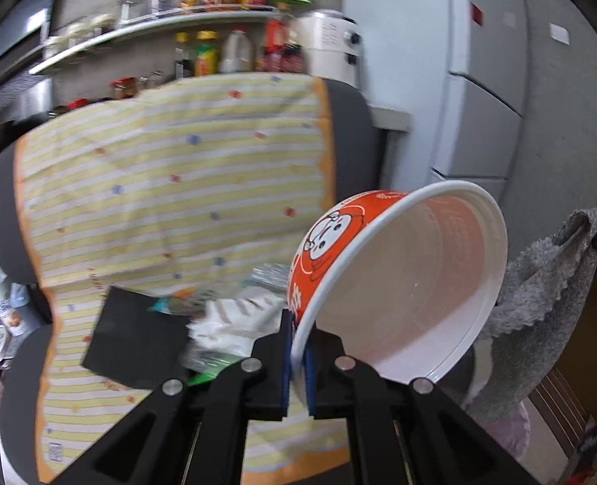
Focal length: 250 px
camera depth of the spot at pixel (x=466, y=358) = 29.0 cm
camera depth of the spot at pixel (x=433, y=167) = 56.0 cm
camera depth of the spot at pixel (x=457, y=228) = 13.1 cm
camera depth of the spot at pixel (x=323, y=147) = 40.5 cm
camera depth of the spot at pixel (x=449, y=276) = 15.0 cm
